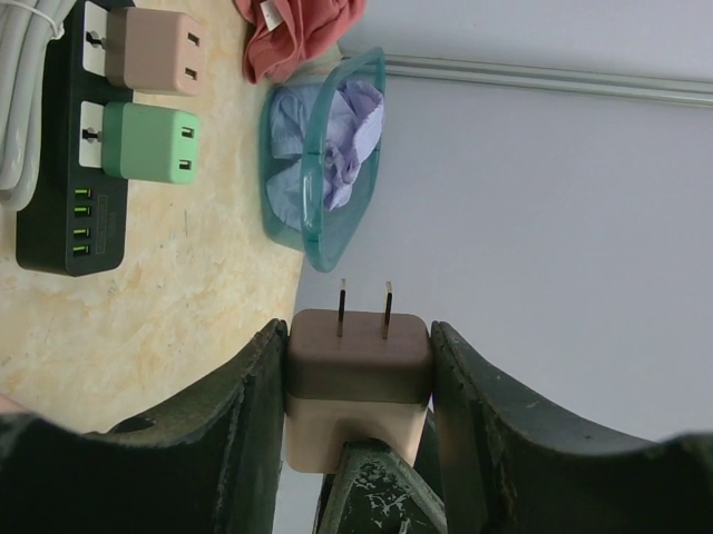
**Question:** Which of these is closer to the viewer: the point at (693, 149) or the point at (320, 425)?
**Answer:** The point at (320, 425).

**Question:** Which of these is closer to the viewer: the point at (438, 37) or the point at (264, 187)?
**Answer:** The point at (264, 187).

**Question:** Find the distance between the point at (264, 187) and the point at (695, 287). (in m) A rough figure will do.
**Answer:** 0.69 m.

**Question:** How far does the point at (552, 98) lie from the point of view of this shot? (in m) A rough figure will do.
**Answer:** 0.83 m.

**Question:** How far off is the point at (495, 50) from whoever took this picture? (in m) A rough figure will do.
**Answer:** 0.78 m.

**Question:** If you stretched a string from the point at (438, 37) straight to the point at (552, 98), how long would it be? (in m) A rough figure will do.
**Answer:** 0.23 m.

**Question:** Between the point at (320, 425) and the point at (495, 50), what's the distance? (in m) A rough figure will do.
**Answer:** 0.80 m.

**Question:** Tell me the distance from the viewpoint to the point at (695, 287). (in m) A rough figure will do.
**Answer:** 0.76 m.

